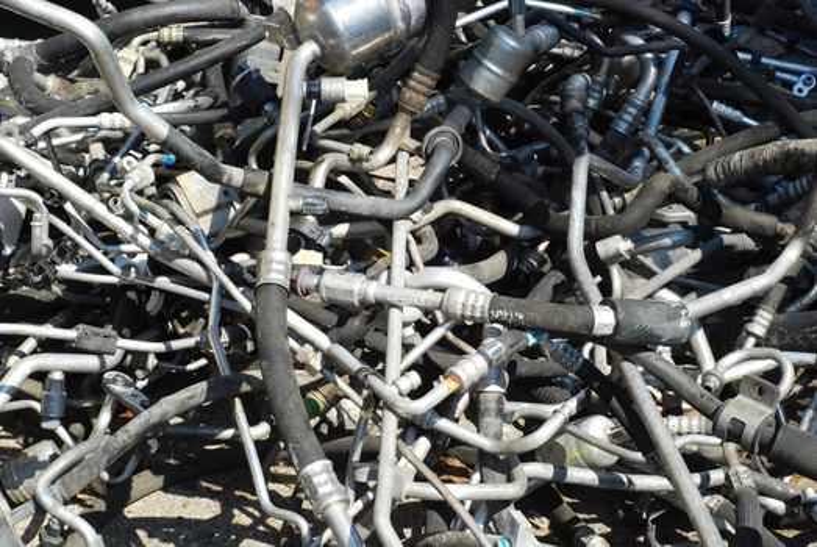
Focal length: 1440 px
* **the curved aluminum tube at (288, 147) depth value:** 3.7 feet
* **the hose clamp at (749, 413) depth value:** 3.5 feet
* **the metal pipe at (580, 232) depth value:** 4.0 feet
* **the surface at (66, 288) depth value:** 4.3 feet
* **the black hose sleeve at (161, 75) depth value:** 4.1 feet
